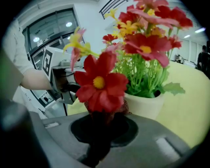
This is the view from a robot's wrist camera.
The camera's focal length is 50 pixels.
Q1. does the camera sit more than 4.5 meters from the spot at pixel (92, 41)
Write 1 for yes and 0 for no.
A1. 0

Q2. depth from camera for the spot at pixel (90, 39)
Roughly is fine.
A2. 1.7 meters

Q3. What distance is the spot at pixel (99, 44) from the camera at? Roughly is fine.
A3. 2.0 meters

